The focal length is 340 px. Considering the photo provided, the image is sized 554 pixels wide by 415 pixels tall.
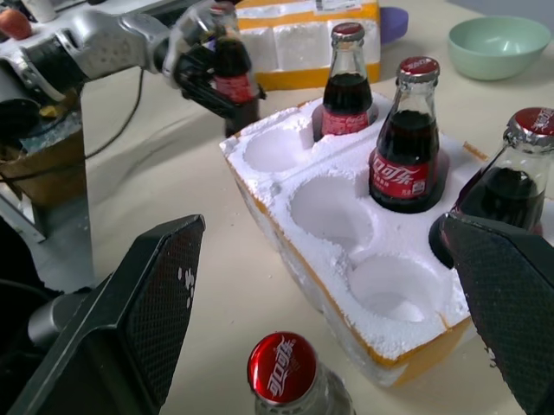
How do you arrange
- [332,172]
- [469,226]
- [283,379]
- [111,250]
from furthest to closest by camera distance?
[111,250] → [332,172] → [283,379] → [469,226]

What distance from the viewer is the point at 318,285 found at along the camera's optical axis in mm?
240

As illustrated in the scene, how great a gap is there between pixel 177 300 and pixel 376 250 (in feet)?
0.70

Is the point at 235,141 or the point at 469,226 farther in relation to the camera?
the point at 235,141

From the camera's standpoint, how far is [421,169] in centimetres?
25.5

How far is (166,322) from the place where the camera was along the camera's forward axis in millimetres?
71

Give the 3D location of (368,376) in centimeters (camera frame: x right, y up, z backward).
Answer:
(7.1, -12.6, -25.2)

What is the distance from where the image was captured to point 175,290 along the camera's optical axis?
0.08 m

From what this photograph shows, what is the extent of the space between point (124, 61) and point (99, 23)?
0.148ft

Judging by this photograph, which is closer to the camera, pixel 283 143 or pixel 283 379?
pixel 283 379

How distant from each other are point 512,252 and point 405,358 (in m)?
0.14

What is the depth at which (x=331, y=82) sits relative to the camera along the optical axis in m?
0.32

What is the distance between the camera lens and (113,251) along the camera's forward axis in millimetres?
409

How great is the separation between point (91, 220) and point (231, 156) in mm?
243

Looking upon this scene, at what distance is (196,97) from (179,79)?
2.6 cm

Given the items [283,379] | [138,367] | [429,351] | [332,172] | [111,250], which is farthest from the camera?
[111,250]

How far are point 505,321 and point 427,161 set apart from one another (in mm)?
199

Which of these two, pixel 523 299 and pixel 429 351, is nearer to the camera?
pixel 523 299

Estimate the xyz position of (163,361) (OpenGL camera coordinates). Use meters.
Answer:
(-0.022, -0.032, -0.069)

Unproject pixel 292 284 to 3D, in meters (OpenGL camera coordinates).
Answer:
(0.019, -0.076, -0.334)

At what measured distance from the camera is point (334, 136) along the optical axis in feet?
1.07

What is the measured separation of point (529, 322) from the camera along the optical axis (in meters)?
0.07

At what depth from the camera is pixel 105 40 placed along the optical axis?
1.263 ft
